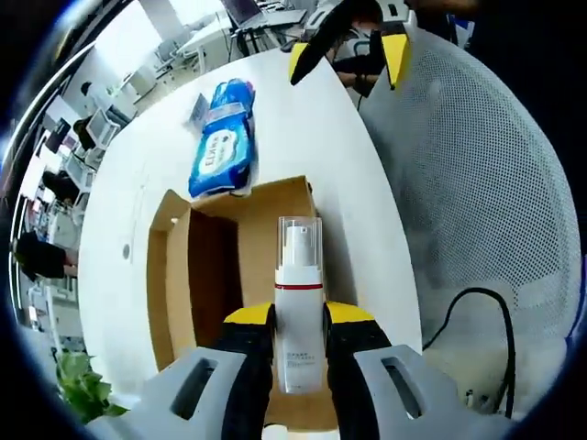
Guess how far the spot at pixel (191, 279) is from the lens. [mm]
194 mm.

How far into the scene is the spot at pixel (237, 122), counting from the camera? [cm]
34.3 cm.

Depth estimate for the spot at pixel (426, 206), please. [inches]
9.1 in.

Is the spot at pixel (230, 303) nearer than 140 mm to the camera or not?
No.

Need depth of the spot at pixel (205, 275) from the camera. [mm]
220 mm.

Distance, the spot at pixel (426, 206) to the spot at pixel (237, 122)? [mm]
370 mm.

